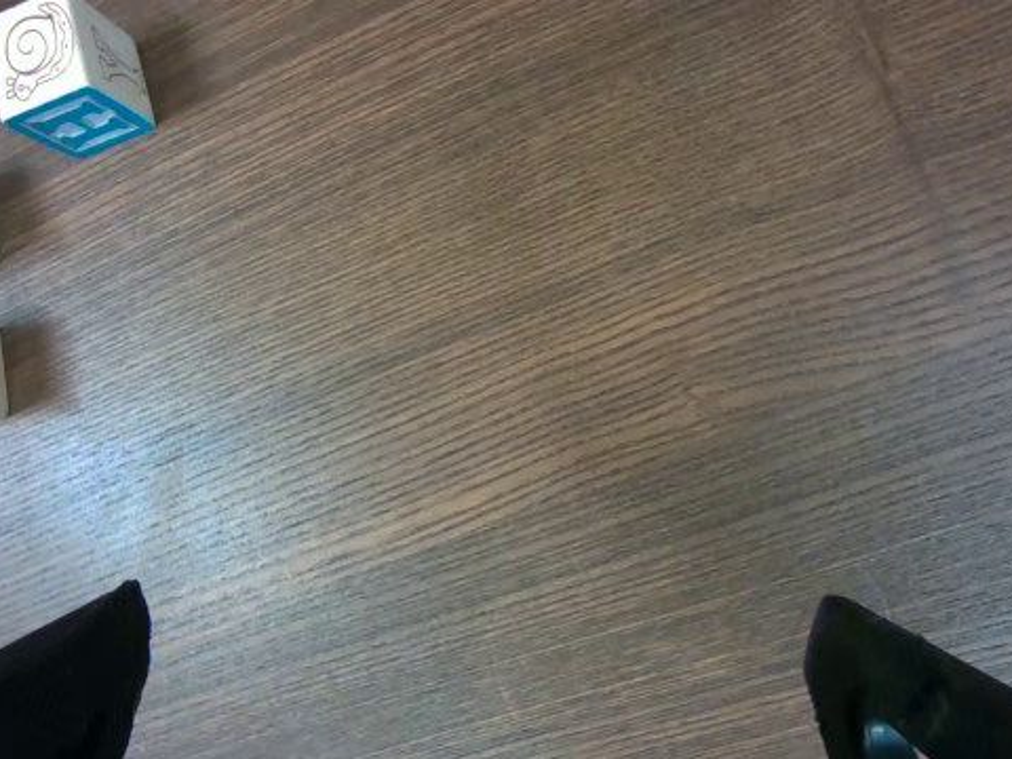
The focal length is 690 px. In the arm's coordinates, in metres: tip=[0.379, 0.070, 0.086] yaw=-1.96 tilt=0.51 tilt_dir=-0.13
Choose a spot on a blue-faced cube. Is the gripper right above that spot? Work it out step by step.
Blue-faced cube: at (66, 70)
Going straight down, the gripper lands at: (529, 522)
Error right in the image ≈ -0.126 m
Error up in the image ≈ 0.126 m
Image right, in the arm's axes = (cos(yaw), sin(yaw)) = (cos(-1.96), sin(-1.96)) = (-0.379, -0.925)
Image up, in the arm's axes = (-sin(yaw), cos(yaw)) = (0.925, -0.379)
Move = error right × image right + error up × image up = -0.126 × (-0.379, -0.925) + 0.126 × (0.925, -0.379) = (0.164, 0.069) m
Goal = tip + move = (0.379, 0.070) + (0.164, 0.069) = (0.543, 0.139) m
Length of the move = √(0.164² + 0.069²) = 0.178 m
Lined up (within 0.02 m)? 0.178 ≥ 0.02, so no
